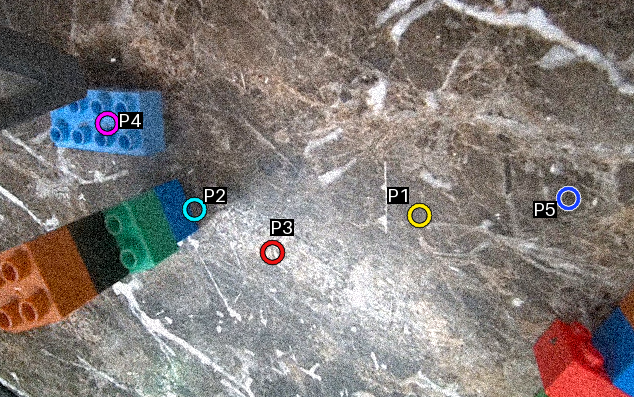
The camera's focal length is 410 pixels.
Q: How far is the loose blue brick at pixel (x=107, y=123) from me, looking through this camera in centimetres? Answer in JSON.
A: {"estimate_cm": 21.9}
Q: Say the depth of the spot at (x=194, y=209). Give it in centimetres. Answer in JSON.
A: {"estimate_cm": 24.6}
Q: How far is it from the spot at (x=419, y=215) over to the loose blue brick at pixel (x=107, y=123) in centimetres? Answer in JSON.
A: {"estimate_cm": 17.1}
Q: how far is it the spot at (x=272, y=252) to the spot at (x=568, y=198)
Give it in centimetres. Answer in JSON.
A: {"estimate_cm": 15.0}
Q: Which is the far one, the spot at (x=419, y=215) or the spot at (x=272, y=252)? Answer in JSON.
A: {"estimate": "spot at (x=272, y=252)"}
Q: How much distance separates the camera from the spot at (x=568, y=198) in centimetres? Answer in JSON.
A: {"estimate_cm": 18.3}
